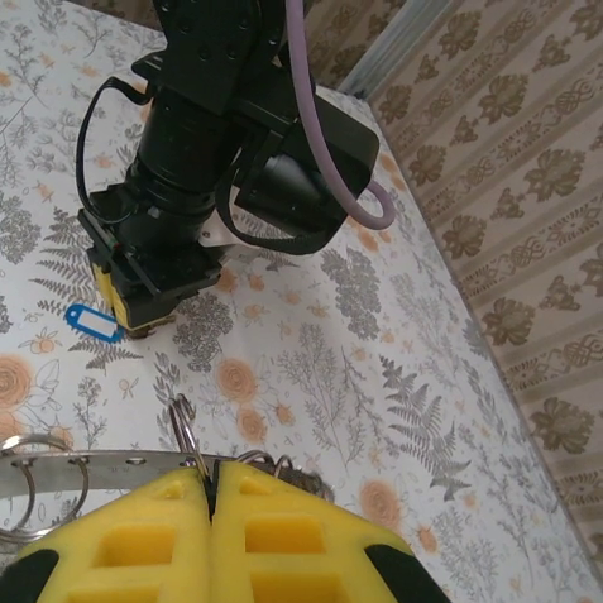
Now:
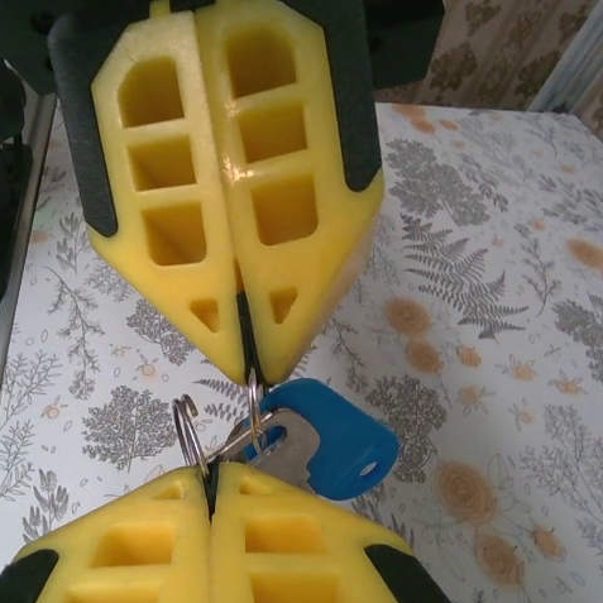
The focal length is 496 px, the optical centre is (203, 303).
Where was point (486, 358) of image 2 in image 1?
[268, 285]
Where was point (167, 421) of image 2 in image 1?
[2, 311]
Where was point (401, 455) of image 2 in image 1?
[195, 352]
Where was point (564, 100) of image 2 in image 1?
[363, 87]
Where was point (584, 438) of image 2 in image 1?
[322, 347]
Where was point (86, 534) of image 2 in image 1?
on the gripper
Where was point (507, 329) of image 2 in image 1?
[287, 265]
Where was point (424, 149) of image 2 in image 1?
hidden
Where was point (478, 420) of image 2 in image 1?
[255, 330]
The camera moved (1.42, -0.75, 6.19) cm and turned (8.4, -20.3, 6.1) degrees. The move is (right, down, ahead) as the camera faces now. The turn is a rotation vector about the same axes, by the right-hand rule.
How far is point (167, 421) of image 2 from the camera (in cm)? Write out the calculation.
In image 1: (2, 311)
Lens distortion: small
Corrected for the turn = (2, 311) rotated by (-8.4, 20.3, -6.1) degrees = (192, 393)
Parallax in y = 393 - 421 = -28 px
Pixels from centre = 393 - 303 = 90 px
Depth = (focal length * move down - pixels from centre * move ahead) / parallax = (496 * (-0.75) - 90 * 6.19) / (-28) = (-372 - 557.1) / (-28) = -929.1 / (-28) = 33.2 cm
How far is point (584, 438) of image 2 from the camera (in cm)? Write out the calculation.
In image 1: (322, 347)
Lens distortion: too large to triangulate
Depth by eye ≈ 36.1 cm
